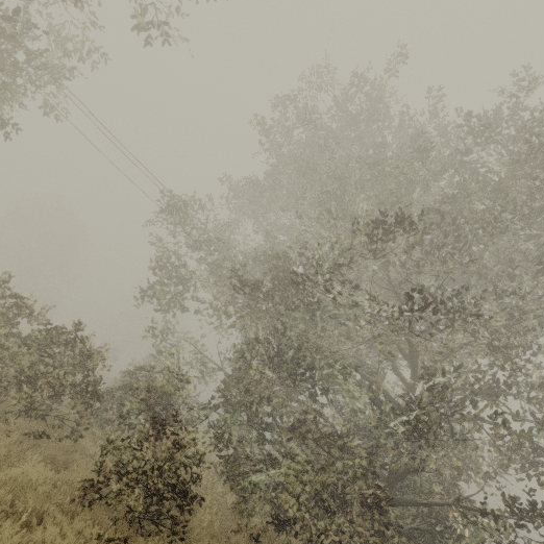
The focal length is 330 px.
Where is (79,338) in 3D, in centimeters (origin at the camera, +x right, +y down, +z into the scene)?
(-494, 170, 810)

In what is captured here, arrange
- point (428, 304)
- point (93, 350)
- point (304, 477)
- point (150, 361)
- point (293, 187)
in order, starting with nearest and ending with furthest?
point (428, 304), point (304, 477), point (93, 350), point (293, 187), point (150, 361)

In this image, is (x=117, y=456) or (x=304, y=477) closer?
(x=117, y=456)

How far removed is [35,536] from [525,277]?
11.7 m

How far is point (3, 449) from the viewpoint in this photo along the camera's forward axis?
548cm

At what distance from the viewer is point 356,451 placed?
27.5ft

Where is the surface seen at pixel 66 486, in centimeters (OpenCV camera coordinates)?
(-374, 388, 555)

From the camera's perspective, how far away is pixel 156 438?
21.9ft

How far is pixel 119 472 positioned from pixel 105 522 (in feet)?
2.53

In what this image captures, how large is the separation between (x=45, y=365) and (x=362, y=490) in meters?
8.29

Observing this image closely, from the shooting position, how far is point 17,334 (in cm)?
894

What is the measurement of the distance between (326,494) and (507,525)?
3.44 metres

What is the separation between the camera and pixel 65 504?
5.30 m

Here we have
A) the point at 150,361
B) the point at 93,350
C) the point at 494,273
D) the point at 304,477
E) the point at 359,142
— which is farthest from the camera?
the point at 150,361

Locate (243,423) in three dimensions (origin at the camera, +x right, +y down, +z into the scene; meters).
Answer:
(-0.80, 4.11, 8.73)

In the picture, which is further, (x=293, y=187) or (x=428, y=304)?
(x=293, y=187)

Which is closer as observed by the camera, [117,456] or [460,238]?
[117,456]

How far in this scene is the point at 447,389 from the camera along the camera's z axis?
6.00 metres

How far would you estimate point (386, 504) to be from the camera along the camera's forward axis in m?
6.66

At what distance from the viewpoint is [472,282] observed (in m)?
8.57
